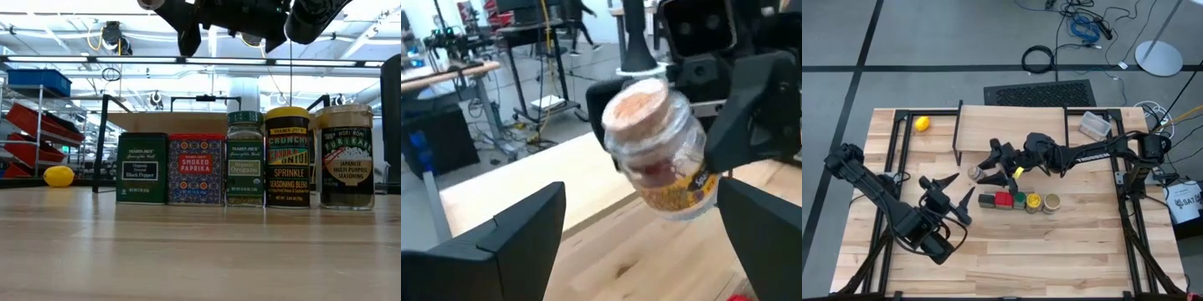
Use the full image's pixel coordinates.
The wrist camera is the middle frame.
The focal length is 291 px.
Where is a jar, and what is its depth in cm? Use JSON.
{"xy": [656, 144], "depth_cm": 11.3}
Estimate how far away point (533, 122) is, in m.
3.062
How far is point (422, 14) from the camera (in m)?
3.202
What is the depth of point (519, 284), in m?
0.067
